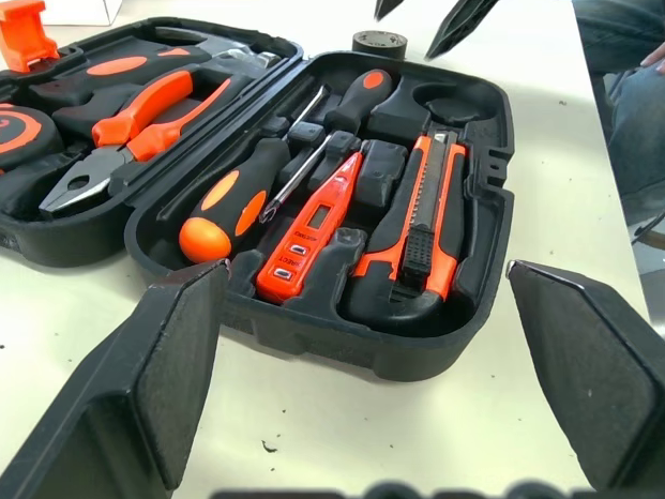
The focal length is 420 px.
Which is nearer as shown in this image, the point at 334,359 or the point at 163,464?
the point at 163,464

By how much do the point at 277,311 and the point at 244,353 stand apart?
3.5cm

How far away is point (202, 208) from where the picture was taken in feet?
0.570

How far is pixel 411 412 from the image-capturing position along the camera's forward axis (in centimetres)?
14.4

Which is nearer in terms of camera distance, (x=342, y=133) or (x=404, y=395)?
(x=404, y=395)

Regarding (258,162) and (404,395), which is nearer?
(404,395)

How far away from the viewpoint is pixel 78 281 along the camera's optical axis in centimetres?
17.6

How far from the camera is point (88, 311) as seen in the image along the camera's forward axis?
0.166 meters

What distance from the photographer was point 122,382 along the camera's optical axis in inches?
2.28

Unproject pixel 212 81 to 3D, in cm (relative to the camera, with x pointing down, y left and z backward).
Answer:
(-11.0, 7.8, -27.8)

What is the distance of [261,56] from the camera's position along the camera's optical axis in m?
0.299

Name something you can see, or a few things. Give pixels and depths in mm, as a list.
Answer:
- screwdrivers [232,193]: 182 mm
- utility knife [426,225]: 179 mm

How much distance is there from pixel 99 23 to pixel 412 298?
1.349 ft

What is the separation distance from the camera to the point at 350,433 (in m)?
0.138

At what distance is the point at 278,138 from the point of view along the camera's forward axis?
0.718 ft

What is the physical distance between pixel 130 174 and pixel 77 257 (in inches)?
1.61

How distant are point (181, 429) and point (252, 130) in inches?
7.31

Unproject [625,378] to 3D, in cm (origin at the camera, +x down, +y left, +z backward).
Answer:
(1.9, -4.4, -6.2)
